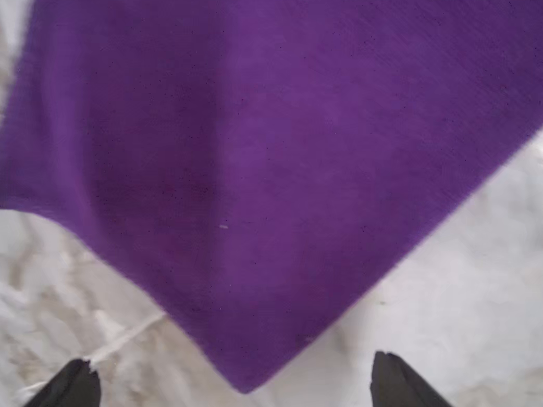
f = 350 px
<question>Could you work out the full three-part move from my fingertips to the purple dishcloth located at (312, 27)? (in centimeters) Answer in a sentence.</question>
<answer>To land the fingertips on the purple dishcloth located at (312, 27), translate the gripper 2.2 centimetres right, 7.7 centimetres up and 4.6 centimetres forward.</answer>
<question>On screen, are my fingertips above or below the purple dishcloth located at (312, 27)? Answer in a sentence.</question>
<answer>The fingertips appear below the purple dishcloth located at (312, 27) in the shot.</answer>
